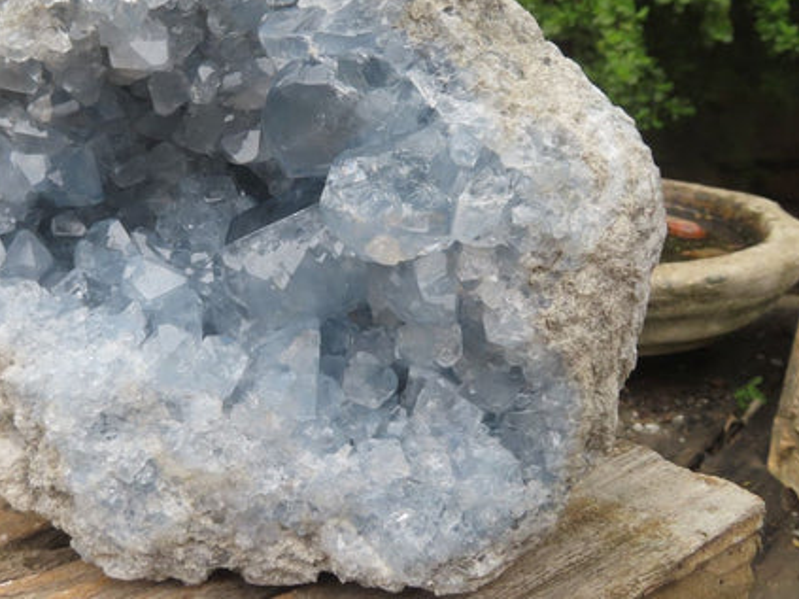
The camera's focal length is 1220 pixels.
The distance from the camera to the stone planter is 1125mm.
